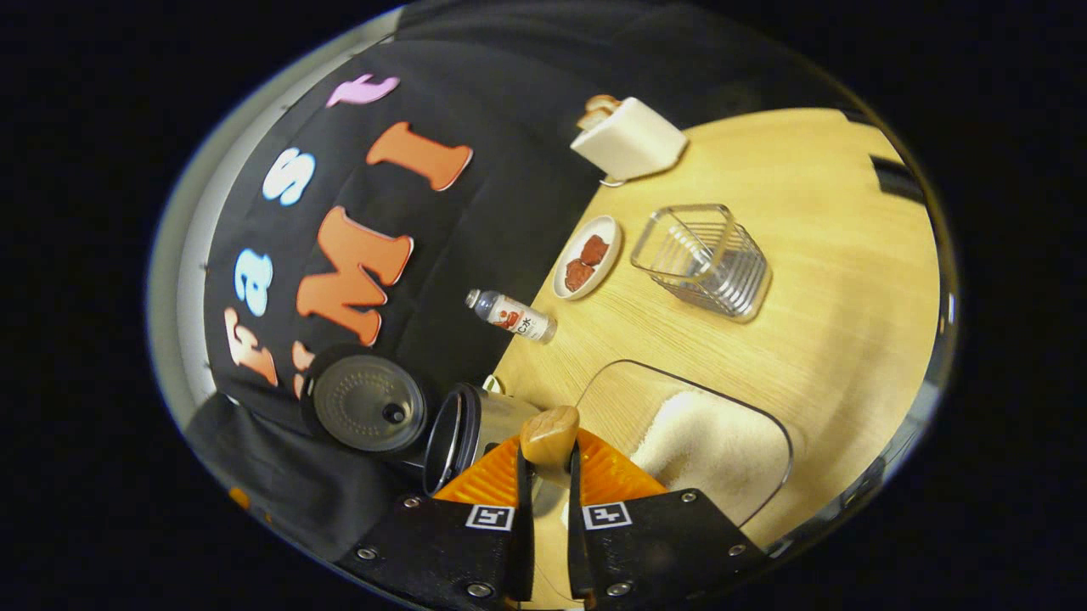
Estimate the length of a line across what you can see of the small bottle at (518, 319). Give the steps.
Real size ≈ 19.0 cm
Endpoints: (468, 296), (552, 335)
Size in pixels = √((552 − 468)² + (335 − 296)²) = 93 px
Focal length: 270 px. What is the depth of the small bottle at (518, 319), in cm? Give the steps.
Distance = focal length × real size ÷ size in pixels = 270 × 19.0 ÷ 93 = 55.2 cm
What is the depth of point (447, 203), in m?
0.641
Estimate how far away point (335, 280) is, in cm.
59.8
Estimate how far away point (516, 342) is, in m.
0.755
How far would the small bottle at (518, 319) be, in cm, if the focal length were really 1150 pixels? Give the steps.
Distance = focal length × real size ÷ size in pixels = 1150 × 19.0 ÷ 93 = 234.9 cm
